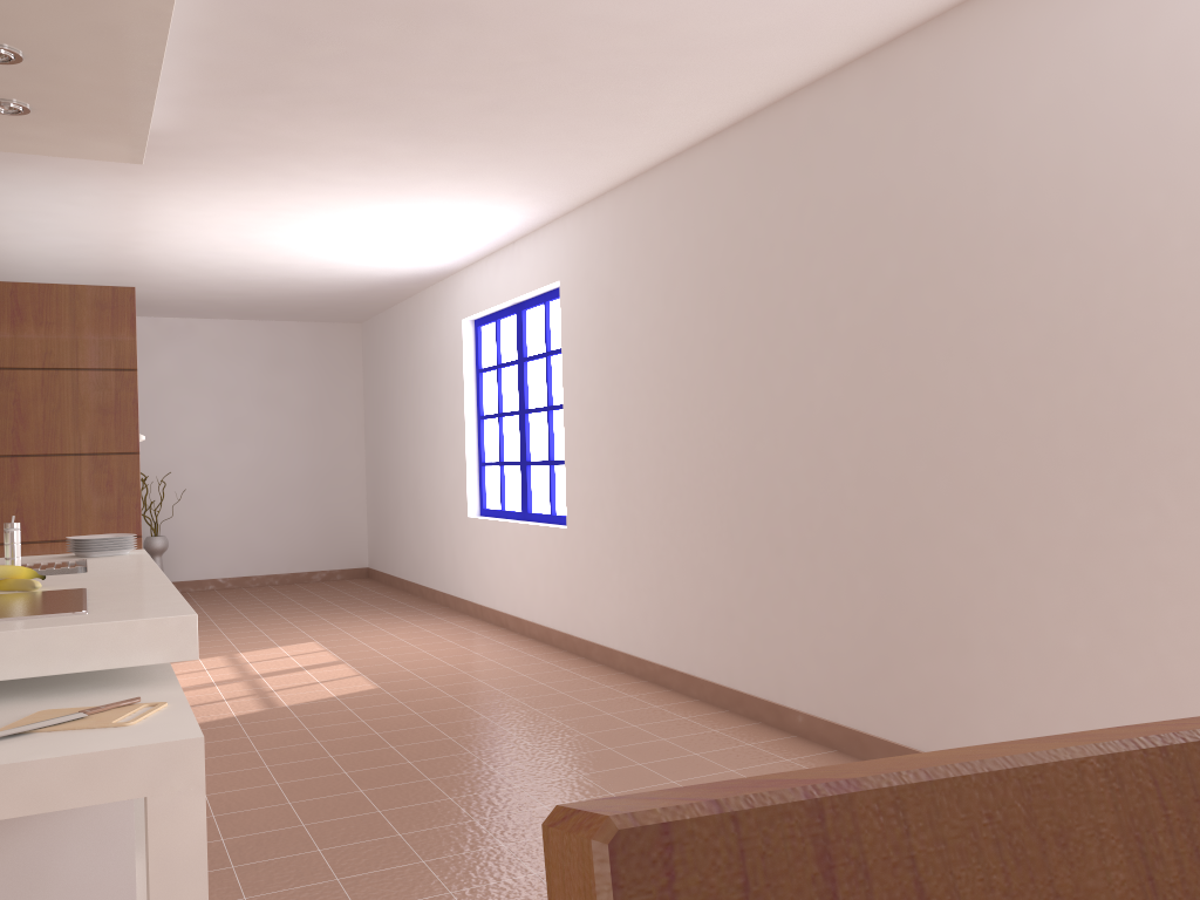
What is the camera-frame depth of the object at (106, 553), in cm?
397.0
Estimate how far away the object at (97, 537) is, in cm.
397.0
